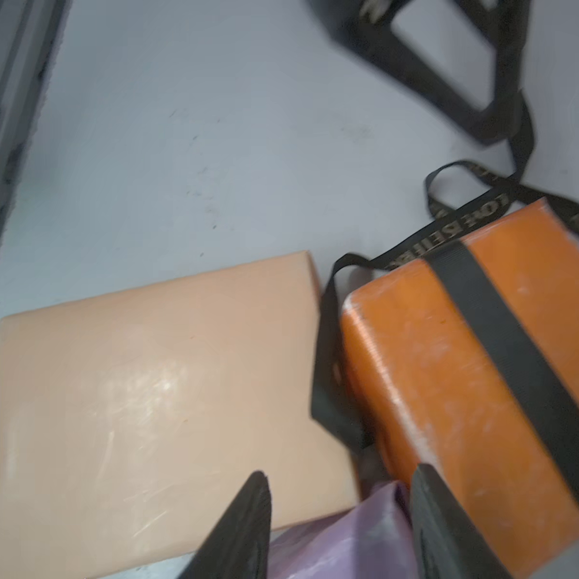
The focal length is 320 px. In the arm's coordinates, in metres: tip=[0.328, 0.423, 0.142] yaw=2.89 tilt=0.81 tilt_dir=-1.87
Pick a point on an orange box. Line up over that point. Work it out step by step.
Orange box: at (462, 419)
Where the gripper would land: (305, 458)
Error right in the picture ≈ 0.069 m
Error up in the picture ≈ 0.018 m
Picture right, in the arm's axes = (cos(yaw), sin(yaw)) = (cos(2.89), sin(2.89)) = (-0.969, 0.249)
Picture up, in the arm's axes = (-sin(yaw), cos(yaw)) = (-0.249, -0.969)
Move = error right × picture right + error up × picture up = 0.069 × (-0.969, 0.249) + 0.018 × (-0.249, -0.969) = (-0.071, 0.000) m
New position = tip + move = (0.328, 0.423) + (-0.071, 0.000) = (0.257, 0.423) m
Distance to move = √((-0.071)² + 0.000²) = 0.071 m
Lined up to begin with (within 0.02 m)? 0.071 ≥ 0.02, so no
